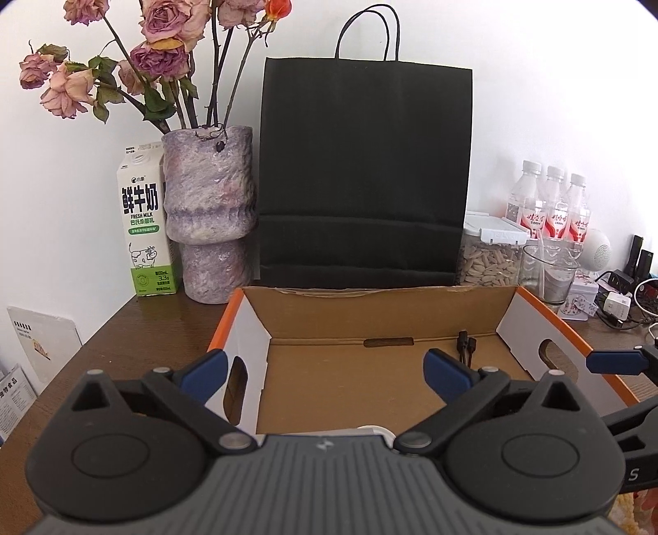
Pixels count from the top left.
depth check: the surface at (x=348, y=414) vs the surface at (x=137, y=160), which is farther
The surface at (x=137, y=160) is further.
